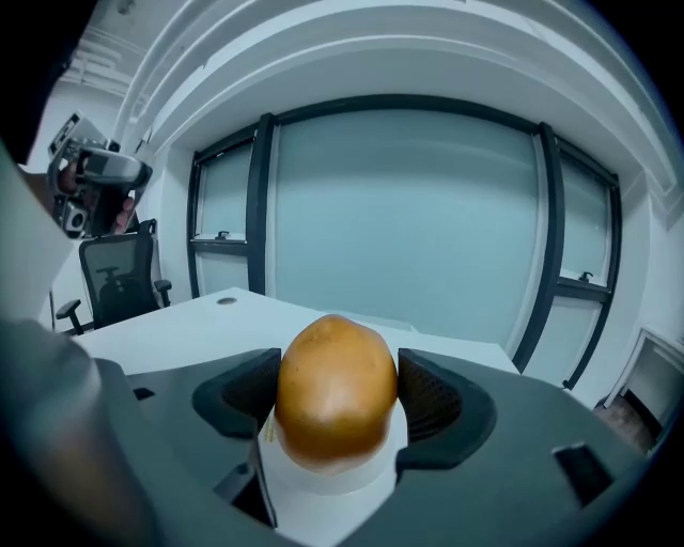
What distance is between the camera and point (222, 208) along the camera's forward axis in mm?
1140

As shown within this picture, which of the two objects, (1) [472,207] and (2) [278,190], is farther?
(2) [278,190]

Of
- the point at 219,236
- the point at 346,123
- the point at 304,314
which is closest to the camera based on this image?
the point at 304,314

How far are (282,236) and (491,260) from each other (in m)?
1.222

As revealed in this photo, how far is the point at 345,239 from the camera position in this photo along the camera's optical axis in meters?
0.891

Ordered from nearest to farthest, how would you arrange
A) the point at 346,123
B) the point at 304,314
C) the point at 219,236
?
the point at 304,314 < the point at 346,123 < the point at 219,236

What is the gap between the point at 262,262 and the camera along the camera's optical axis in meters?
1.047

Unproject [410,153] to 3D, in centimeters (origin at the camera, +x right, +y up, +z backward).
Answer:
(35.7, 61.6, -69.3)

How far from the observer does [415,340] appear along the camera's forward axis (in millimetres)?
410

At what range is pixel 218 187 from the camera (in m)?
1.119

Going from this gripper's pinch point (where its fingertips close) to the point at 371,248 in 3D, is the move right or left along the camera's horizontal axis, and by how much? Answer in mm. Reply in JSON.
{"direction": "right", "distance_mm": 164}

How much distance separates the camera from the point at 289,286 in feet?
3.516

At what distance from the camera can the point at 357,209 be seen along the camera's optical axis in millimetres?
839

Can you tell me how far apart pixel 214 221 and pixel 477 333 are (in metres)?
2.140

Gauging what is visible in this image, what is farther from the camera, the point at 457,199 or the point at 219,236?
the point at 219,236

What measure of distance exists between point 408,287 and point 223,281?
1476 millimetres

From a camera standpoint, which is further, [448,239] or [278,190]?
[278,190]

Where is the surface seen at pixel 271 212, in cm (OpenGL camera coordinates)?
(-46.9, 39.8, -99.4)

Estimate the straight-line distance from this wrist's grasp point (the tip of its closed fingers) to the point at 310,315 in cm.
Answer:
40.9

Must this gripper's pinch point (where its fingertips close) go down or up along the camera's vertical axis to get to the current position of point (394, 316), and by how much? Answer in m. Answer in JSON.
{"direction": "down", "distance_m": 0.207}

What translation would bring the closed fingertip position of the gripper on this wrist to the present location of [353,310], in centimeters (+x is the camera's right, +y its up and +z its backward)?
(7.3, -18.2, -85.0)

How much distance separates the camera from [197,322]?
361mm

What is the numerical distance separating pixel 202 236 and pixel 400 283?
5.907 ft

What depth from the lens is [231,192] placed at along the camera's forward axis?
3.538ft

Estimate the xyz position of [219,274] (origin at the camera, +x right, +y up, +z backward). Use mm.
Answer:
(-1110, -23, -1259)

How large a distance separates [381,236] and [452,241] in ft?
1.213

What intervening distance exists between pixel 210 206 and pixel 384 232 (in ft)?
5.074
